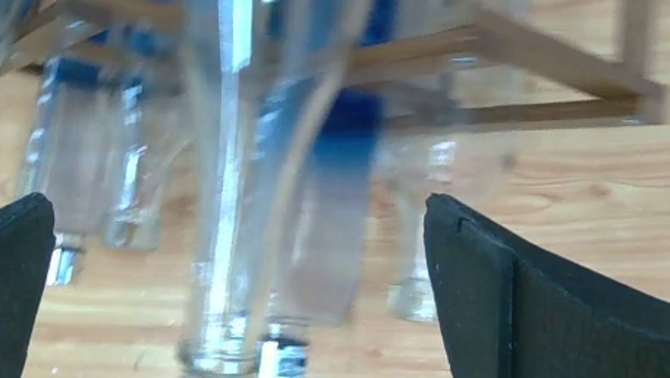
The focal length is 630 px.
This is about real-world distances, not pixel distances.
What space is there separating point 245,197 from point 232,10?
0.068 meters

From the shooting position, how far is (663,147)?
17.16 inches

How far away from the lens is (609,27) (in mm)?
445

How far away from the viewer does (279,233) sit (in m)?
0.244

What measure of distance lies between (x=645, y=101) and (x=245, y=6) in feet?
0.561

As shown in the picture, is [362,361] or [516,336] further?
[362,361]

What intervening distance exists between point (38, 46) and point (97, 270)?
0.228 metres

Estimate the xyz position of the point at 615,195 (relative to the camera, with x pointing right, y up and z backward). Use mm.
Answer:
(181, -3, -437)

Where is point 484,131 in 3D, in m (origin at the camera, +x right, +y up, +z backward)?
(0.068, 0.027, -0.297)

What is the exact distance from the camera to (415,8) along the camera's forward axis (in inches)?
12.36

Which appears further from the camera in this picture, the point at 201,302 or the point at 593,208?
the point at 593,208

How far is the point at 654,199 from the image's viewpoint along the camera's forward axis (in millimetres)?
434

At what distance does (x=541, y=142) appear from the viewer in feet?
1.456

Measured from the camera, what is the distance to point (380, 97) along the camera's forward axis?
315 millimetres

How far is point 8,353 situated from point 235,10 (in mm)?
142

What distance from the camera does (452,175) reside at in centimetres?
29.5

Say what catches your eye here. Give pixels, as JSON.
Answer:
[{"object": "clear wine bottle", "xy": [248, 100]}]

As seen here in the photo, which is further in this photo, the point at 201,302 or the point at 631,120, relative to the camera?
the point at 631,120
